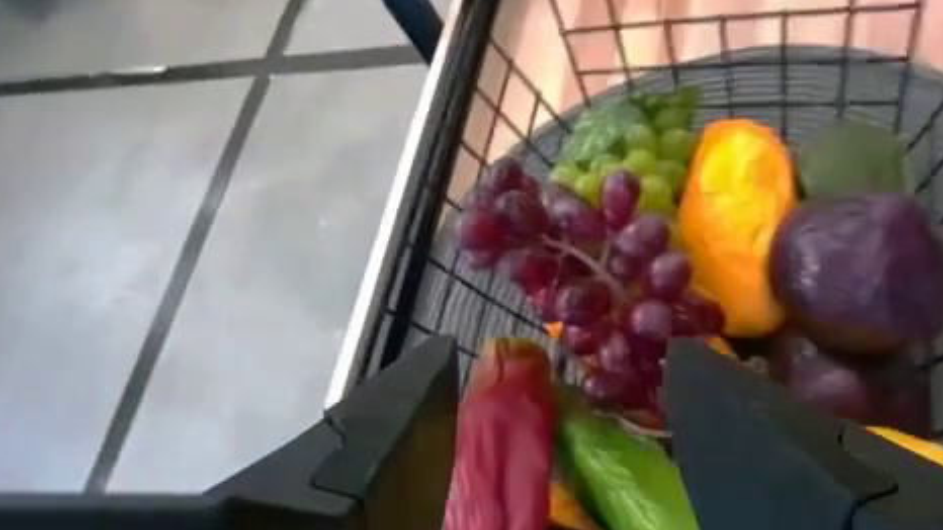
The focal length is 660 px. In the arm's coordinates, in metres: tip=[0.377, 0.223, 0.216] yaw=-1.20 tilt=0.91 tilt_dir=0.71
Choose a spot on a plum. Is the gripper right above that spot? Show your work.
Plum: pixel (859, 274)
Where the gripper would land: (736, 514)
Gap right in the picture ~ 0.061 m
Gap up in the picture ~ 0.064 m
Picture right, in the arm's axes = (cos(yaw), sin(yaw)) = (cos(-1.20), sin(-1.20)) = (0.362, -0.932)
Picture up, in the arm's axes = (-sin(yaw), cos(yaw)) = (0.932, 0.362)
Move = gap right * picture right + gap up * picture up = 0.061 * (0.362, -0.932) + 0.064 * (0.932, 0.362) = (0.082, -0.034) m
Target = tip + move = (0.377, 0.223) + (0.082, -0.034) = (0.459, 0.189) m
Length of the move = sqrt(0.082**2 + (-0.034)**2) = 0.089 m
Lined up (within 0.02 m)? 0.089 >= 0.02, so no
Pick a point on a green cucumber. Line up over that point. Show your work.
Green cucumber: pixel (642, 512)
Where the gripper would land: (736, 514)
Gap right in the picture ~ -0.018 m
Gap up in the picture ~ -0.009 m
Picture right, in the arm's axes = (cos(yaw), sin(yaw)) = (cos(-1.20), sin(-1.20)) = (0.362, -0.932)
Picture up, in the arm's axes = (-sin(yaw), cos(yaw)) = (0.932, 0.362)
Move = gap right * picture right + gap up * picture up = -0.018 * (0.362, -0.932) + (-0.009) * (0.932, 0.362) = (-0.015, 0.014) m
Target = tip + move = (0.377, 0.223) + (-0.015, 0.014) = (0.362, 0.237) m
Length of the move = sqrt((-0.015)**2 + 0.014**2) = 0.021 m
Lined up to begin with (within 0.02 m)? 0.021 >= 0.02, so no
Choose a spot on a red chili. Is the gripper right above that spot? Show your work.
Red chili: pixel (494, 472)
Where the gripper would land: (736, 514)
Gap right in the picture ~ -0.069 m
Gap up in the picture ~ 0.007 m
Picture right, in the arm's axes = (cos(yaw), sin(yaw)) = (cos(-1.20), sin(-1.20)) = (0.362, -0.932)
Picture up, in the arm's axes = (-sin(yaw), cos(yaw)) = (0.932, 0.362)
Move = gap right * picture right + gap up * picture up = -0.069 * (0.362, -0.932) + 0.007 * (0.932, 0.362) = (-0.018, 0.067) m
Target = tip + move = (0.377, 0.223) + (-0.018, 0.067) = (0.359, 0.290) m
Length of the move = sqrt((-0.018)**2 + 0.067**2) = 0.069 m
Lined up (within 0.02 m)? 0.069 >= 0.02, so no
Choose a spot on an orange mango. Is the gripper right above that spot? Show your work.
Orange mango: pixel (735, 217)
Where the gripper would land: (736, 514)
Gap right in the picture ~ 0.025 m
Gap up in the picture ~ 0.113 m
Picture right, in the arm's axes = (cos(yaw), sin(yaw)) = (cos(-1.20), sin(-1.20)) = (0.362, -0.932)
Picture up, in the arm's axes = (-sin(yaw), cos(yaw)) = (0.932, 0.362)
Move = gap right * picture right + gap up * picture up = 0.025 * (0.362, -0.932) + 0.113 * (0.932, 0.362) = (0.114, 0.018) m
Target = tip + move = (0.377, 0.223) + (0.114, 0.018) = (0.491, 0.241) m
Length of the move = sqrt(0.114**2 + 0.018**2) = 0.115 m
Lined up (within 0.02 m)? 0.115 >= 0.02, so no
